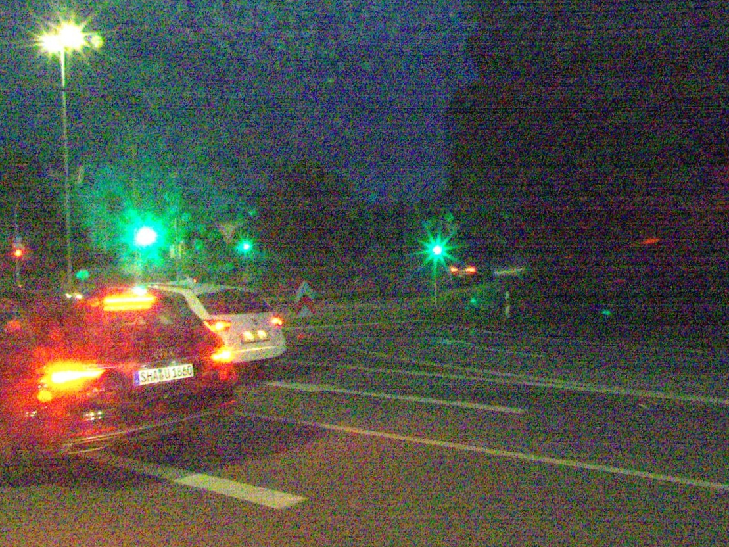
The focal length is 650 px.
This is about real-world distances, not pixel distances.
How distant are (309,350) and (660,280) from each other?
1105cm

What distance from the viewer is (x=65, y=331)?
502cm

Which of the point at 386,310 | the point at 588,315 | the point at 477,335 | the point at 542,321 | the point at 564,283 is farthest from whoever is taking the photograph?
the point at 386,310

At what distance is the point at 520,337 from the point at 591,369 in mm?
5737

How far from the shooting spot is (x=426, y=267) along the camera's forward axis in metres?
68.8

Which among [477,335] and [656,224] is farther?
[656,224]

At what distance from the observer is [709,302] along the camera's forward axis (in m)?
16.9

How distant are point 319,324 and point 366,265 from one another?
48547 mm

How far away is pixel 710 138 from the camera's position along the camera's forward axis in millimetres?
17503

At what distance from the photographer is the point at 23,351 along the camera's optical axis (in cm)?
514

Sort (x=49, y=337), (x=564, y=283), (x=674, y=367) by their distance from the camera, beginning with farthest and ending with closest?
1. (x=564, y=283)
2. (x=674, y=367)
3. (x=49, y=337)

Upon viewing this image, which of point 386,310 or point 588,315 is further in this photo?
point 386,310

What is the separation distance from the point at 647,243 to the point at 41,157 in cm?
5304

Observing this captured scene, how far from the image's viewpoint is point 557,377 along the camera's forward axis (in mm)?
9499

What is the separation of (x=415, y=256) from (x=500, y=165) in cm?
5651

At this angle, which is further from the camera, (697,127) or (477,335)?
(697,127)

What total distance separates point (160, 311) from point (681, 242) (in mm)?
15921

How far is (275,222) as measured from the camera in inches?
2408

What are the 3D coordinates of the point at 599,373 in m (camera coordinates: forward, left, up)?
(9.76, -3.70, -1.52)

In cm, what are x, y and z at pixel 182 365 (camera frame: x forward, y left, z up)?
(534, 141, -70)

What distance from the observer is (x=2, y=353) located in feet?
17.0

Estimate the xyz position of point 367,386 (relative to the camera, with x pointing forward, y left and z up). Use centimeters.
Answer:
(904, -7, -151)

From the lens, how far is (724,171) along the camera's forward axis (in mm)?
18380
